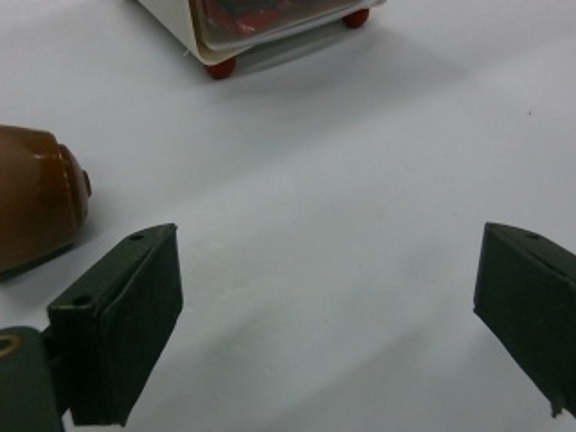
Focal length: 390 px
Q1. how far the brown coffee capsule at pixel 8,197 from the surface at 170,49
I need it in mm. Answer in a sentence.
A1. The distance is about 146 millimetres.

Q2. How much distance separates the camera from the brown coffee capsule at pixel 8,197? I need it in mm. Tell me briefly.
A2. About 111 millimetres.

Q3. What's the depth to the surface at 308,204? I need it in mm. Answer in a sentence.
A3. It's roughly 152 millimetres from the lens.

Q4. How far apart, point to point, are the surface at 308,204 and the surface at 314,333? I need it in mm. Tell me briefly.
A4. Looks like 52 millimetres.

